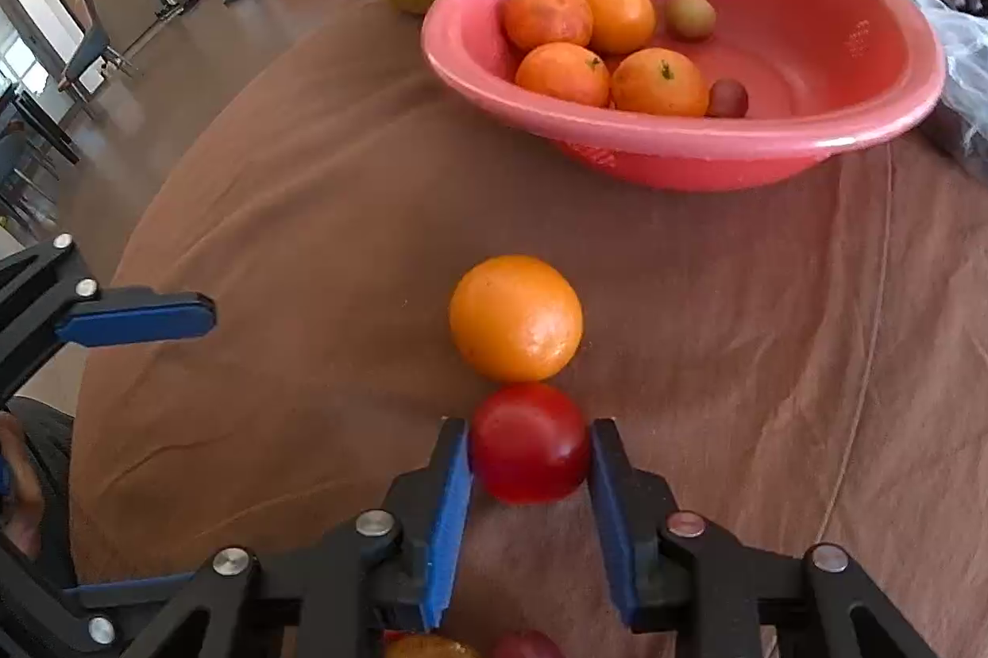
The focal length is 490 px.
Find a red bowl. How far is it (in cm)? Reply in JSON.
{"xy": [832, 51], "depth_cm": 15.9}
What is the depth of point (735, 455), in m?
0.118
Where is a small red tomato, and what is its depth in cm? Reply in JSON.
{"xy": [527, 438], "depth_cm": 10.8}
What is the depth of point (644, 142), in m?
0.103
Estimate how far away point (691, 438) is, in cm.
12.3
